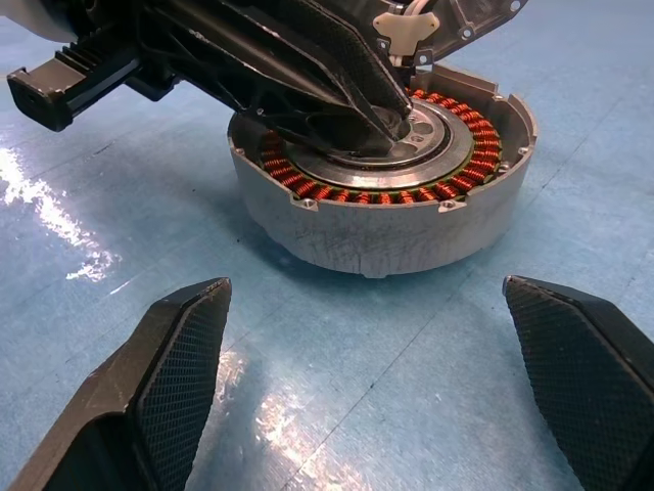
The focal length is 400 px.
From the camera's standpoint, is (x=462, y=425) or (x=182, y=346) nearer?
(x=182, y=346)

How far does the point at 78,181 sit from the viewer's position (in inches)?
7.11

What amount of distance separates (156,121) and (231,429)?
170 millimetres

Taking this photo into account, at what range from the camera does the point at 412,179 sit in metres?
0.12

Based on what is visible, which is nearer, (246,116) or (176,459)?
(176,459)

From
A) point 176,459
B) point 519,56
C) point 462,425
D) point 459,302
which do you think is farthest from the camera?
point 519,56

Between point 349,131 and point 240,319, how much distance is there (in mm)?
65

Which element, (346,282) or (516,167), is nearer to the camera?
(516,167)

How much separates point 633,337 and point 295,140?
0.10m

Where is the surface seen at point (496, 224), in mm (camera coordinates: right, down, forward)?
(49, -6, 115)

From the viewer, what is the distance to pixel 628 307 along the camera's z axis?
0.385 ft

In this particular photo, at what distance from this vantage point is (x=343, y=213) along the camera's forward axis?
3.95 inches

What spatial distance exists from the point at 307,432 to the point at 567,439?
5.7 cm

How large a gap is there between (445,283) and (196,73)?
0.314 feet

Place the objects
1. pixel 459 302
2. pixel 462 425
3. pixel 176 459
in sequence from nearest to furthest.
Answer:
pixel 176 459 < pixel 462 425 < pixel 459 302

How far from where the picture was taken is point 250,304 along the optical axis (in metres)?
0.13

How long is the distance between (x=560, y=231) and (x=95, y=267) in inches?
6.47

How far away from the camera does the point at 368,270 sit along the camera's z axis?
0.11 metres

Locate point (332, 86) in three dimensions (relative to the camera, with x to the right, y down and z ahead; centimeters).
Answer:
(0.2, -4.1, 10.5)

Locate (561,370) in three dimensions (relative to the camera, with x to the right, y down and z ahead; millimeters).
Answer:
(46, 24, 78)

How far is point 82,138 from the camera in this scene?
0.21 m

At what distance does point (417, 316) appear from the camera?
120 mm

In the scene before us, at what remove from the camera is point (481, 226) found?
110mm
